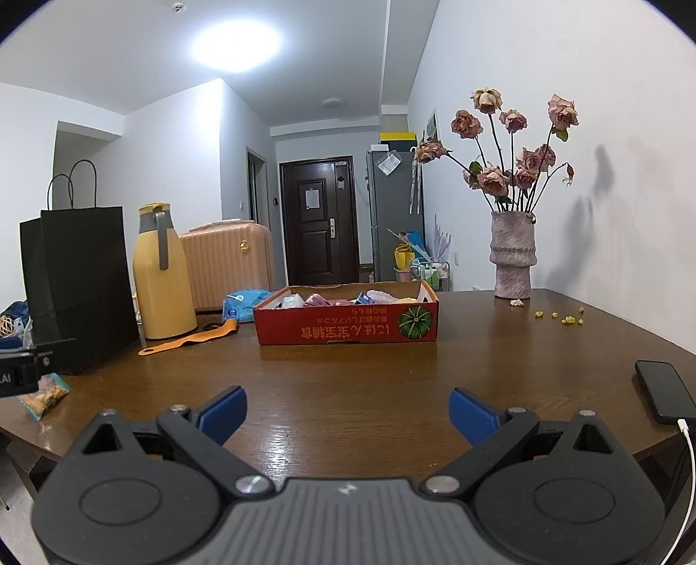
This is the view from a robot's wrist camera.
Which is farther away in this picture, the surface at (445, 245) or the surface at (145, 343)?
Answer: The surface at (445, 245)
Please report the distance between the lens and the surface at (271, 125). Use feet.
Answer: Roughly 13.9ft
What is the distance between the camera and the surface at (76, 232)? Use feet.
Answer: Roughly 1.5ft
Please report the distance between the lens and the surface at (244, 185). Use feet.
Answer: Roughly 11.3ft
